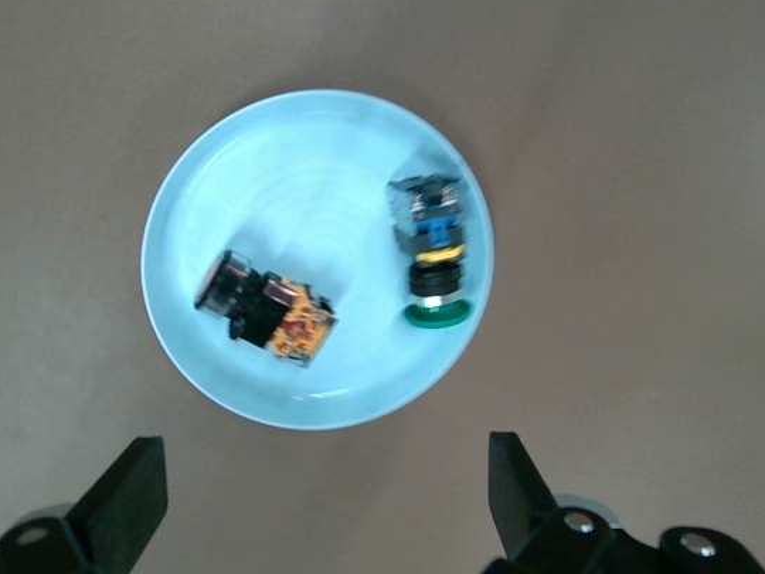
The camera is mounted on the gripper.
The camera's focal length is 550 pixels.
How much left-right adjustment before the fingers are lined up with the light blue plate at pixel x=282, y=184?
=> 0.033 metres to the left
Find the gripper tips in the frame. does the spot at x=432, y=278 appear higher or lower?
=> higher
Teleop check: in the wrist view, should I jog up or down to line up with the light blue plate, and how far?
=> 0.080 metres up
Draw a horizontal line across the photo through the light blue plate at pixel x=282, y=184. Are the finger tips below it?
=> yes
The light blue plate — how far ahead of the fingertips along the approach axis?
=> 0.135 metres
